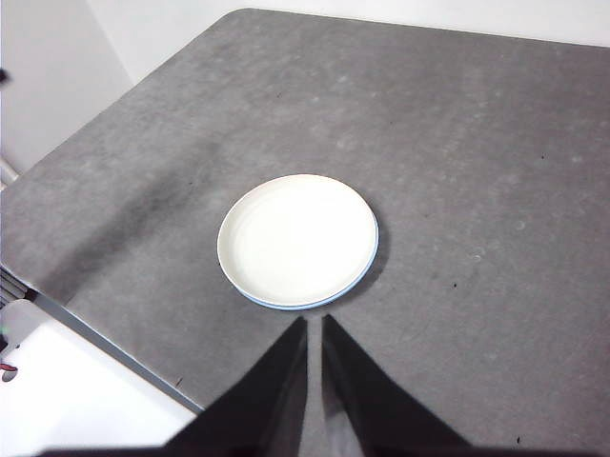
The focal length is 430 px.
Query: From the camera, how far is the white plate near [297, 239] in centimeters? Return JSON.
Result: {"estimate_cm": 56.5}
Query: How far is point [340, 378] located from the white plate near [297, 239] in centimeters? Return JSON.
Result: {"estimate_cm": 48.0}
Query: If I'm looking through this camera, how far away is point [26, 316] in centimeters? Return JSON.
Result: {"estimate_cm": 57.4}
Query: Point [514, 180] is how far from the camera in centimeters? Return JSON.
Result: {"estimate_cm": 56.5}
Query: How far into the scene is point [311, 172], counting from the camera in centimeters? Return JSON.
Result: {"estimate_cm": 65.0}
Query: Depth estimate for point [144, 176], please. (in centimeters) Return JSON.
Result: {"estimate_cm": 71.4}
